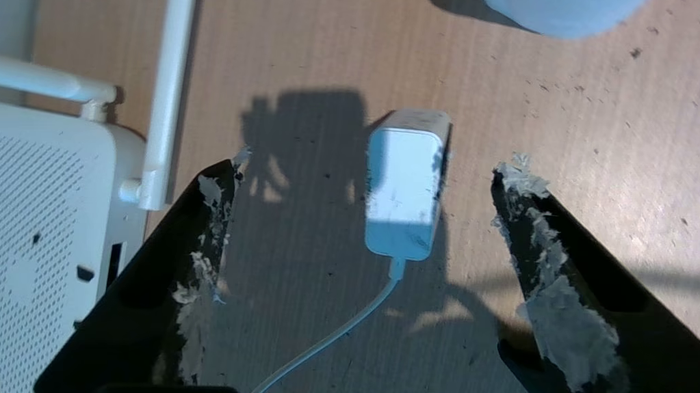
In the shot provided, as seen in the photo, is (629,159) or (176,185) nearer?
(629,159)

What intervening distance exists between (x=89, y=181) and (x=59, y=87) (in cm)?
5.3

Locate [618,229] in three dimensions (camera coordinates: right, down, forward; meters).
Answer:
(0.128, 0.016, 0.219)

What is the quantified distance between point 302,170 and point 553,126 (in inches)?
5.19

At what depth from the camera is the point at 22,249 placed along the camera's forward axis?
24.9cm

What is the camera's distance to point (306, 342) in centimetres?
25.9

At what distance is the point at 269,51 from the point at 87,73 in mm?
124

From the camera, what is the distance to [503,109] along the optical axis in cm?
22.7

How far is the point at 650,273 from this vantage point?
216mm

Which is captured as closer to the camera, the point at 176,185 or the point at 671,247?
the point at 671,247

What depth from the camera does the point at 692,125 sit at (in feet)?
0.68

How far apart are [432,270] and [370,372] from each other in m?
0.07

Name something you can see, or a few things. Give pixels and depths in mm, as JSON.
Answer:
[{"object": "adapter", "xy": [404, 183], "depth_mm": 165}, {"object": "router", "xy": [24, 238], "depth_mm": 248}]

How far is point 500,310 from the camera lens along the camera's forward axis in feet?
0.76

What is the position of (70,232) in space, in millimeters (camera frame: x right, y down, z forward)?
(-158, 21, 242)

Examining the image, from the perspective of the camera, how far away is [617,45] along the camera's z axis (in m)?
0.21

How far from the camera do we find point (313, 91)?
0.823ft
